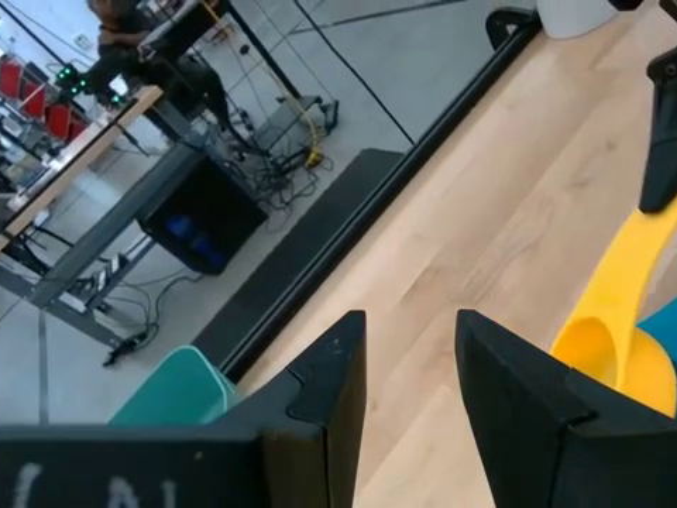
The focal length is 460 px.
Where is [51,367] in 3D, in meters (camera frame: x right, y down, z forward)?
(-1.962, 0.780, 3.220)

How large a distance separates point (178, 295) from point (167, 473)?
2926 mm

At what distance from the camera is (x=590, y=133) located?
43.6 centimetres

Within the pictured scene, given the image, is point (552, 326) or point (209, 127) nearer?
point (552, 326)

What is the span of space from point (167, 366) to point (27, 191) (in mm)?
2551

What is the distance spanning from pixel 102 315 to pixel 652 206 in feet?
11.185

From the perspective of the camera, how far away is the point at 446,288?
1.374 ft

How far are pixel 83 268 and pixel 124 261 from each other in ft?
0.767

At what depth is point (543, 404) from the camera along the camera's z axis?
0.062 metres

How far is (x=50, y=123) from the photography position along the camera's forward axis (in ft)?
10.032

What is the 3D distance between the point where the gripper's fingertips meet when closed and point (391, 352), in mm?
310

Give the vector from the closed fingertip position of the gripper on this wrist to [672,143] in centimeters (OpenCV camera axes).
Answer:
(13.1, -6.9, 8.4)

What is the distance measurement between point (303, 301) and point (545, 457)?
1.546 ft

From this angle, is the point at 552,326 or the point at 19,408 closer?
the point at 552,326

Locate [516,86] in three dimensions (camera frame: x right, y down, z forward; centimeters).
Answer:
(22.3, -20.9, 55.9)

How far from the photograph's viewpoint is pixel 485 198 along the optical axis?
463 millimetres

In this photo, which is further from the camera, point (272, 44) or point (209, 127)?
point (272, 44)

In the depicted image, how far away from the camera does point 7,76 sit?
3.206 metres

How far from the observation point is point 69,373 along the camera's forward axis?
118.31 inches

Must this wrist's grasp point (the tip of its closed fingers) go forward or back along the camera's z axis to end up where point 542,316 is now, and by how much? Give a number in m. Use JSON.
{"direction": "forward", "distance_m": 0.236}

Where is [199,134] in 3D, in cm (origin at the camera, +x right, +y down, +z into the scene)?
(-77.9, -67.0, 262.6)

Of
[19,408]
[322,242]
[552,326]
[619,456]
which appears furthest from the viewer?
[19,408]

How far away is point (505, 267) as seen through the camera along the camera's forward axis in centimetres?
39.4

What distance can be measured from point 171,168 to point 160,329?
35.89 inches

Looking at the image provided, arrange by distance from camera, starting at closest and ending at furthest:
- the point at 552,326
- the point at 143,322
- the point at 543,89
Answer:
the point at 552,326
the point at 543,89
the point at 143,322

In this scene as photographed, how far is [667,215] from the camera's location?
0.187 metres

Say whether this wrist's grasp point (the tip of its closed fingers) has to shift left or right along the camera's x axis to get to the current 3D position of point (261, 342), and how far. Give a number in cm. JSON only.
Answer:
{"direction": "left", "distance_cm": 10.2}
